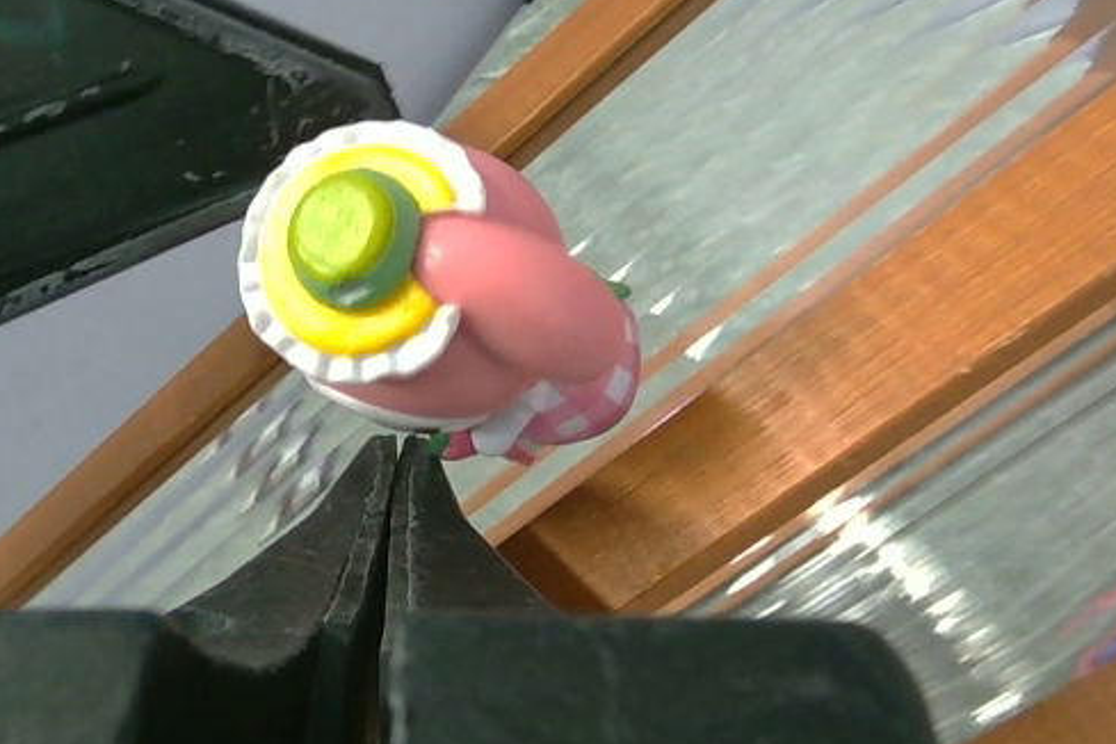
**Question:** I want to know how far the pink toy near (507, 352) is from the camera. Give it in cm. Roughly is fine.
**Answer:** Approx. 11 centimetres.

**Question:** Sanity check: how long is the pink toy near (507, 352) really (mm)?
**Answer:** Approx. 57 millimetres.

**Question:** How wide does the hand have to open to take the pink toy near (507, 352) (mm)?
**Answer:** Approx. 36 millimetres.

